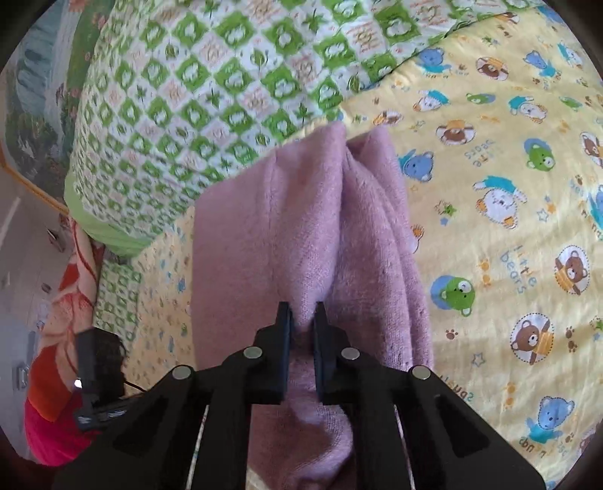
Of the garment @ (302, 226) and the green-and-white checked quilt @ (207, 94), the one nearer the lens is the garment.
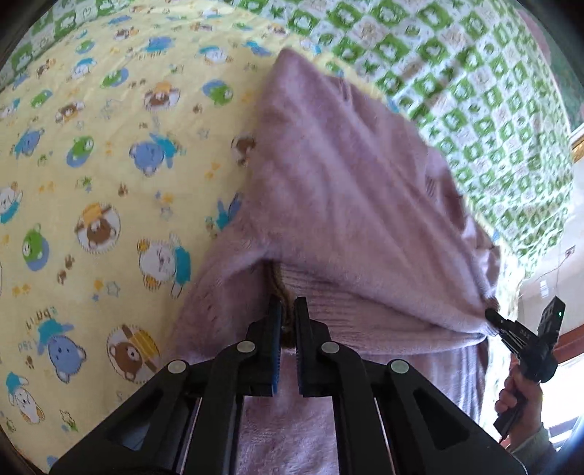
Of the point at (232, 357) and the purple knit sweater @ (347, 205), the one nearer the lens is the point at (232, 357).
